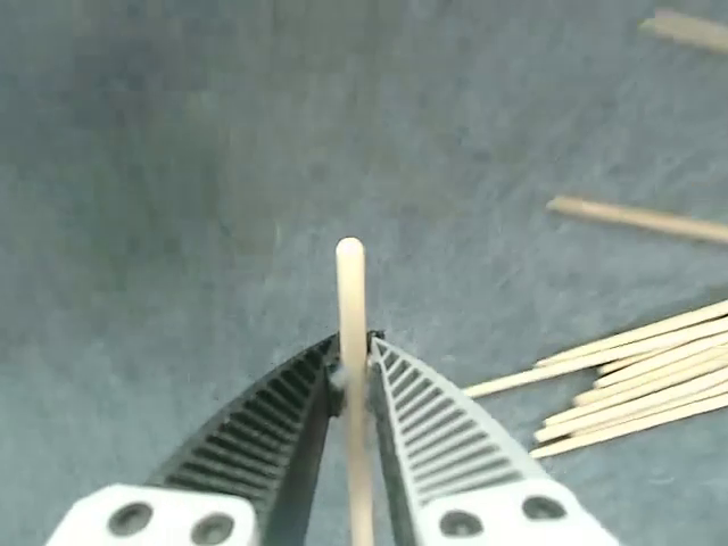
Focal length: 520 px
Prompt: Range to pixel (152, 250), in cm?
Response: 32.1

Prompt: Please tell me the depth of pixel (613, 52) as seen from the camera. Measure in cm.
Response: 26.1

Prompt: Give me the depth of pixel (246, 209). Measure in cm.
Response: 30.5

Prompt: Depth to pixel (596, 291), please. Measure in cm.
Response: 26.4

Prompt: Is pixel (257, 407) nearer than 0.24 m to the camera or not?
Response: yes

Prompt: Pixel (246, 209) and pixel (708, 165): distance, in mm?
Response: 243

